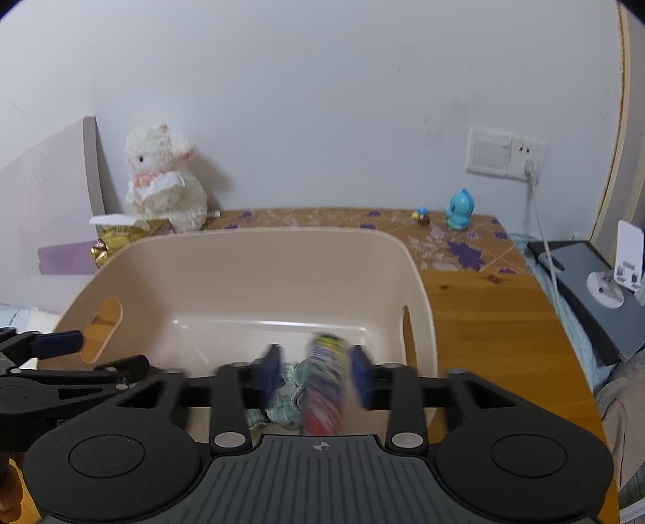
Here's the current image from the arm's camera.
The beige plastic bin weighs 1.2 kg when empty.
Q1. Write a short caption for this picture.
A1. A black gripper holds a colourful item over a beige bin on a wooden table.

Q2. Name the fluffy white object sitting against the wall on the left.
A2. It is a stuffed toy animal.

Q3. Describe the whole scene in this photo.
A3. A black gripper reaches over a beige plastic bin on a wooden table, with a colourful, blurry item between its jaws. Behind the bin are a fluffy white stuffed toy, a gold item and small figurines, set against a pale wall with a switch and a socket. To the right, a dark flat device and a white stand sit beyond the table's edge.

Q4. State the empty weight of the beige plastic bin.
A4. The beige plastic bin weighs 1.2 kg when empty.

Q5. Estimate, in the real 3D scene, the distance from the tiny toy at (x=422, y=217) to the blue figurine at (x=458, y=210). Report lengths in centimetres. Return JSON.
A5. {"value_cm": 6.6}

